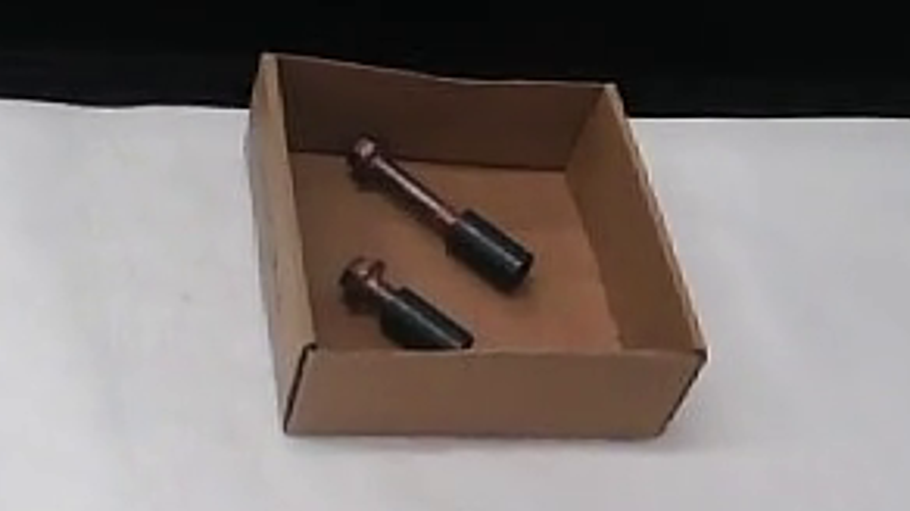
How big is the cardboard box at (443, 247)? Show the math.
Physical size ≈ 15.9 cm
Edges: (258, 245), (670, 250)
Size in the image = √((670 − 258)² + (250 − 245)²) = 412 px
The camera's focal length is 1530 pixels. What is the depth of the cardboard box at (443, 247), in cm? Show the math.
Depth = focal length × physical size ÷ size in the image = 1530 × 15.9 ÷ 412 = 59.0 cm
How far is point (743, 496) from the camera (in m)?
0.59
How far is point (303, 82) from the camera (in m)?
0.62
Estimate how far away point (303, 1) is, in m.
0.69
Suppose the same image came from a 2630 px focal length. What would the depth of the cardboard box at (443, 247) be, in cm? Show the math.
Depth = focal length × physical size ÷ size in the image = 2630 × 15.9 ÷ 412 = 101.5 cm
